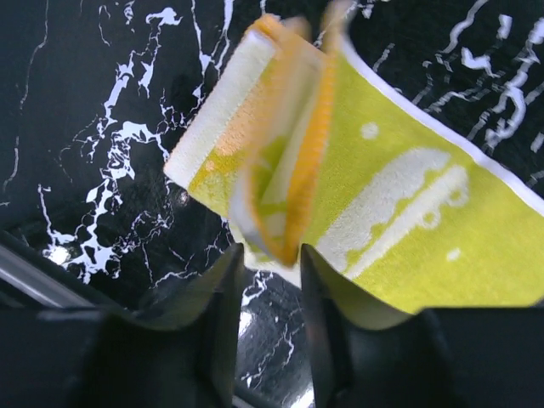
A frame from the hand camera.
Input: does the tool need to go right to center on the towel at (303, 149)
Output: Yes.
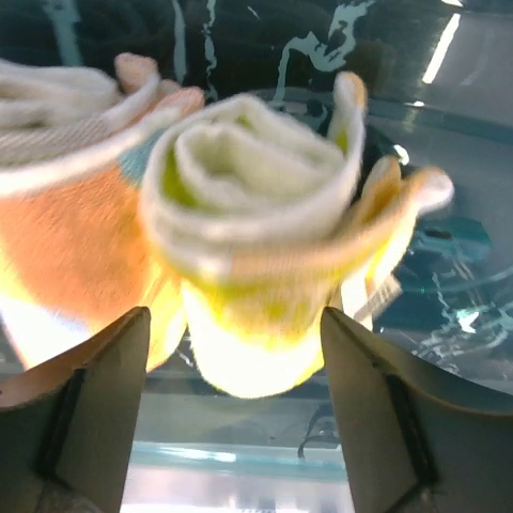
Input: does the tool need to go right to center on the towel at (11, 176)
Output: No.
